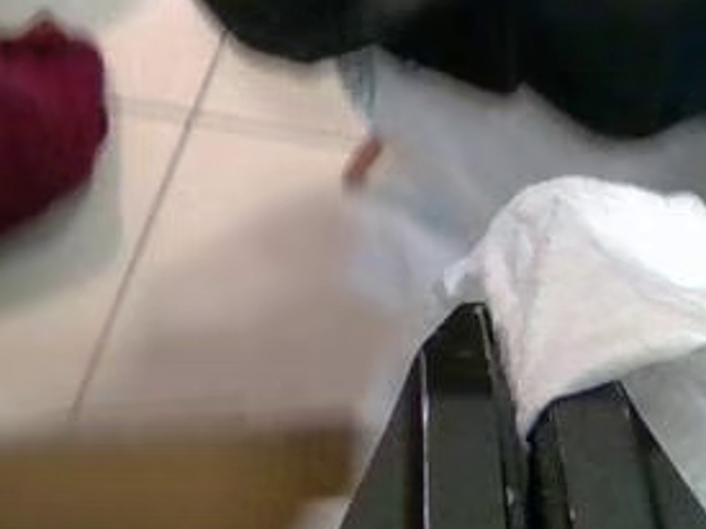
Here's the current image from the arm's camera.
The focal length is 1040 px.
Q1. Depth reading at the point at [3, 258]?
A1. About 94.6 cm.

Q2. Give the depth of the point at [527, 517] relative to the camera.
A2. Somewhere near 8.1 cm.

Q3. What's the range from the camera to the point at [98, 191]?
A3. Estimated at 98.2 cm.

